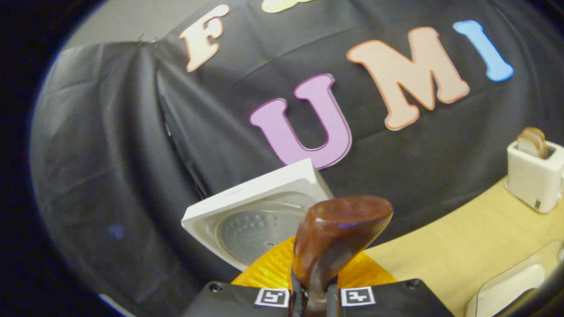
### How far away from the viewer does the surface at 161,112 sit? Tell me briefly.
Around 63.2 cm.

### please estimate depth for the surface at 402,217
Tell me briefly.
It's 52.1 cm away.

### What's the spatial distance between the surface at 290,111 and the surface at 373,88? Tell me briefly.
25.4 cm

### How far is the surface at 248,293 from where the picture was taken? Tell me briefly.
Its depth is about 6.1 cm.

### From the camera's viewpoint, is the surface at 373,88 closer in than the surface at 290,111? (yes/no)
Yes

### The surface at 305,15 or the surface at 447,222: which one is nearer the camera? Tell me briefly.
The surface at 447,222, it seems.

